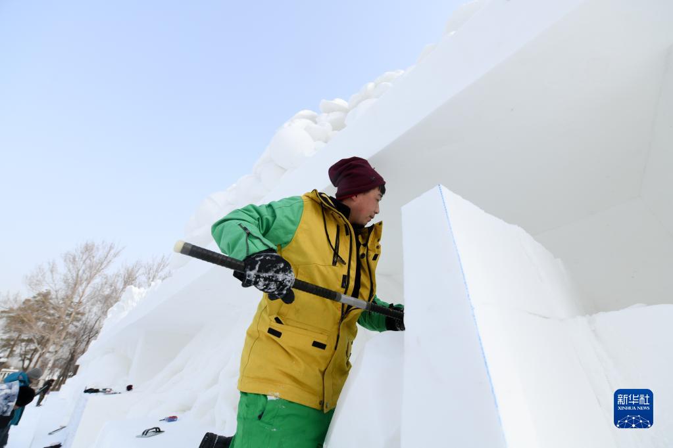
Side to side, the width of the long-handled snow chisel is about 3 cm.
The true width of the black glove seen at (268, 275) is 14 cm.
The estimate for the length of the vest pocket seen at (298, 337) is 24 cm.
Along the camera's viewing axis, the yellow vest is 152 cm out.
Comparing how far the green jacket sleeve seen at (258, 227) and the black glove seen at (268, 275) are from the camera, the nearer is the black glove.
The width of the green jacket sleeve seen at (258, 227) is 19 cm.
